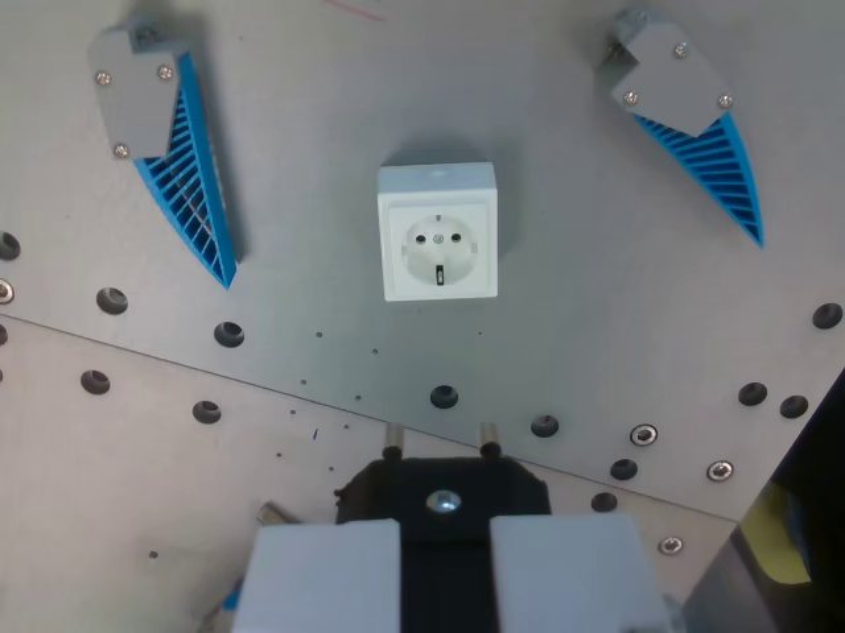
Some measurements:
1. How far should the jaws open to grab the white socket at (439, 210) in cm? Roughly is fine.
~6 centimetres
2. Work out how far the white socket at (439, 210) is from the camera's viewpoint. [cm] Roughly is fine.
~40 centimetres
